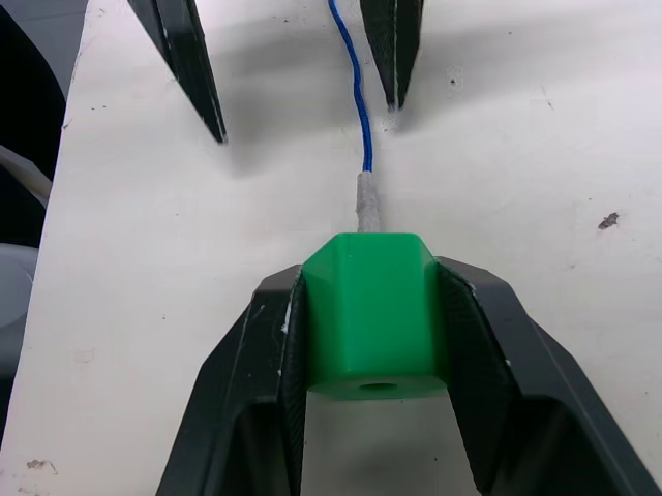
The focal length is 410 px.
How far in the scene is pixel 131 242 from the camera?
120 mm

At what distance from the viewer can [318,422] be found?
3.60 inches

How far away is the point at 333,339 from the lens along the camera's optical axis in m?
0.07

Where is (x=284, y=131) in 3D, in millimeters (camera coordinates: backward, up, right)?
(-137, 38, -15)

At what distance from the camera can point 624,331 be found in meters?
0.10

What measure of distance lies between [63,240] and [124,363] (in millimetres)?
47

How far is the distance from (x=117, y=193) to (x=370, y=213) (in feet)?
0.27

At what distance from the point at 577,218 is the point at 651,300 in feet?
0.09

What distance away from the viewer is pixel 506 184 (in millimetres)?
121

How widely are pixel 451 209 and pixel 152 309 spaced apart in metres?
0.09

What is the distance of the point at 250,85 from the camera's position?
0.490 feet

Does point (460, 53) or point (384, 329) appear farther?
point (460, 53)

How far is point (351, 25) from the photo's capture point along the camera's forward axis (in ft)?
0.53

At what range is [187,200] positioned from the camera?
4.96 inches

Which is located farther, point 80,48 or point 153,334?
point 80,48

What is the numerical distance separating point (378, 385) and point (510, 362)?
0.03 m

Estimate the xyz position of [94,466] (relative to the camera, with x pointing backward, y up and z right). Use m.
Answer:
(-0.092, -0.051, -0.054)

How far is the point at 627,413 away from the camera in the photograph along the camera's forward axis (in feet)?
0.29

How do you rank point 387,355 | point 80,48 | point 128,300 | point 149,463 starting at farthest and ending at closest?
point 80,48, point 128,300, point 149,463, point 387,355

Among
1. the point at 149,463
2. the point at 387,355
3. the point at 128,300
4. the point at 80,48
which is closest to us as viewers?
the point at 387,355

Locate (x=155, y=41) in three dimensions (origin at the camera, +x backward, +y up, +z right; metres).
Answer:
(-0.106, 0.054, -0.046)

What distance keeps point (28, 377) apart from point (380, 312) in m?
0.09

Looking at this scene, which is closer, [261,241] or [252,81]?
[261,241]
